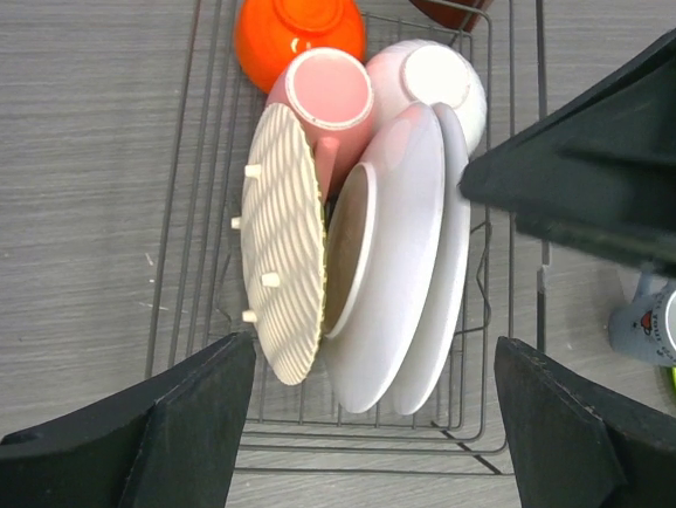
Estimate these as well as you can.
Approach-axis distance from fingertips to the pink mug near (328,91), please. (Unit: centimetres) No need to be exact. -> Estimated 22cm.
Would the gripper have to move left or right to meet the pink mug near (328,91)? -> Left, I think.
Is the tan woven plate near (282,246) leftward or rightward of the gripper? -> Left for the tan woven plate near (282,246).
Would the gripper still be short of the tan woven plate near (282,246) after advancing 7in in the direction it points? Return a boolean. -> false
